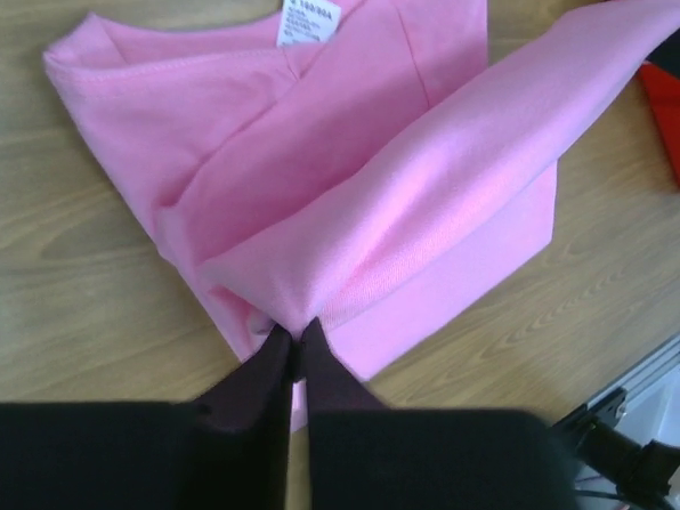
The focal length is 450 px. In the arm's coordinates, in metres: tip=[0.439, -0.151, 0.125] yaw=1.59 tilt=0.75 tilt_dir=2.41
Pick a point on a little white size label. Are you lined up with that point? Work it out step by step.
Little white size label: pixel (310, 17)
Spot straight below the gripper: (209, 254)
Error right in the picture ≈ 0.064 m
Error up in the picture ≈ 0.109 m
Picture right, in the arm's axes = (cos(yaw), sin(yaw)) = (cos(1.59), sin(1.59)) = (-0.019, 1.000)
Picture up, in the arm's axes = (-sin(yaw), cos(yaw)) = (-1.000, -0.019)
Move = error right × picture right + error up × picture up = 0.064 × (-0.019, 1.000) + 0.109 × (-1.000, -0.019) = (-0.110, 0.062) m
Target = tip + move = (0.439, -0.151) + (-0.110, 0.062) = (0.329, -0.089) m
Distance to move = √((-0.110)² + 0.062²) = 0.126 m
Lined up (within 0.02 m)? 0.126 ≥ 0.02, so no
